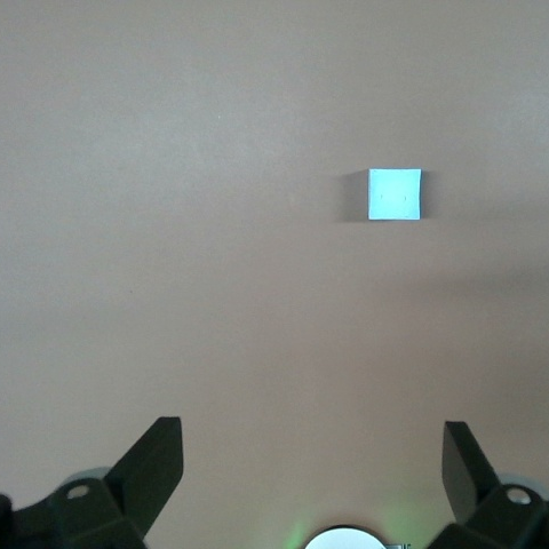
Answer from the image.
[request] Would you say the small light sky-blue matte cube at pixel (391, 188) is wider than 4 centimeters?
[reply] Yes
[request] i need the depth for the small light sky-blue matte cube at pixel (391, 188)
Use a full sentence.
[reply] The distance from the camera to the small light sky-blue matte cube at pixel (391, 188) is 53.3 centimeters.
